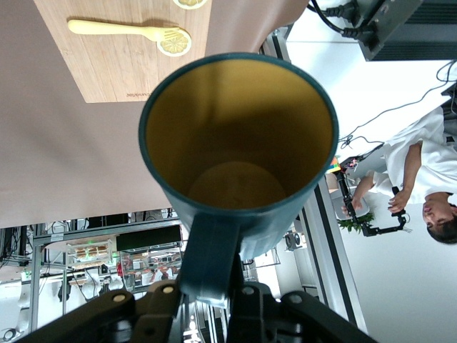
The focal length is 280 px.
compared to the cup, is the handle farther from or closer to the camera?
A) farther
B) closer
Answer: B
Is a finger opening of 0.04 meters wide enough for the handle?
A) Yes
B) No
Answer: A
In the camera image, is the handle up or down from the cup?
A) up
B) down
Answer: B
